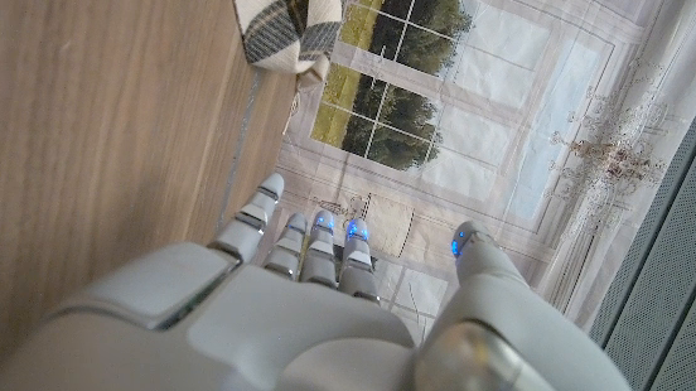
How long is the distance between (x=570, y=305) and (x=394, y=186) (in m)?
0.512

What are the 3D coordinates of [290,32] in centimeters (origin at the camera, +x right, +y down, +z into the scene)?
(-6.0, -15.7, 30.5)

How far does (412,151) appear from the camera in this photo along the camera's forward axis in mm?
627

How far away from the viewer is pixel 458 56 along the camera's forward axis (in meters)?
0.608

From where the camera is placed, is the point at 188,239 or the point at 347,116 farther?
the point at 347,116

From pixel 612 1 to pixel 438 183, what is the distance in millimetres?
481

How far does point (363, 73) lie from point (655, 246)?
144.5cm

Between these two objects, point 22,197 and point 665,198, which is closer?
point 22,197

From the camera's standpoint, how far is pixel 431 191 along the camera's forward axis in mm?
636

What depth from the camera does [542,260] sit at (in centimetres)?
65.4

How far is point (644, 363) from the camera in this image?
1.078 meters

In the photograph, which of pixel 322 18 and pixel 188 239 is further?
pixel 322 18

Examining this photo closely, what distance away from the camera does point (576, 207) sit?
0.642 meters

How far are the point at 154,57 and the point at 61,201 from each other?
8.8cm

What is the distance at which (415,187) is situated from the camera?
0.634 meters

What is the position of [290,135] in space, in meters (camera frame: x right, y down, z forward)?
(-0.123, -0.118, 0.616)

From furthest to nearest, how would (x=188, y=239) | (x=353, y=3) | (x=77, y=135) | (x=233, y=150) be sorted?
(x=353, y=3), (x=233, y=150), (x=188, y=239), (x=77, y=135)

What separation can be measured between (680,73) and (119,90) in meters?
0.978

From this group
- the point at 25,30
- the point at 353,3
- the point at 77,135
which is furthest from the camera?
the point at 353,3

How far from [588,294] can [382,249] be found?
1.667 feet

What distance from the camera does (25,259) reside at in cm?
12.4

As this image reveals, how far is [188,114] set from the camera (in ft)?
0.725

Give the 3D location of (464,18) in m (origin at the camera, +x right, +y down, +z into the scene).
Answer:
(0.240, -0.334, 0.601)
